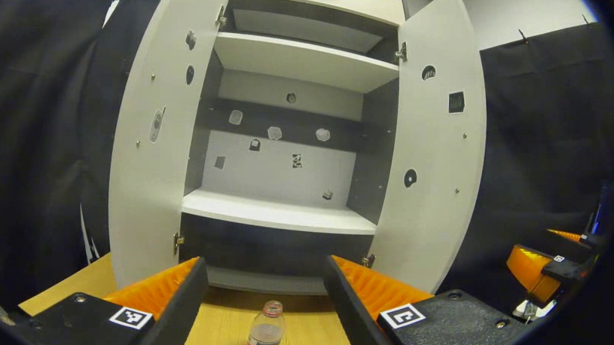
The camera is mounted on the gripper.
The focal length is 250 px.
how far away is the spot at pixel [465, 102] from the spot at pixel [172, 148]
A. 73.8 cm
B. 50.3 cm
B
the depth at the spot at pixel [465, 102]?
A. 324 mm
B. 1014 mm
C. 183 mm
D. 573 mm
A
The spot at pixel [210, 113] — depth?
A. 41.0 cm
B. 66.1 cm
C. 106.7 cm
B
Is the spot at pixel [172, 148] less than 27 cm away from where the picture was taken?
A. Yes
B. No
B
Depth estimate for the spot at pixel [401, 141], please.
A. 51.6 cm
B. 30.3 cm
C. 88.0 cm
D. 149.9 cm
A
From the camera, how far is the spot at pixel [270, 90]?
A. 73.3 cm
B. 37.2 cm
A
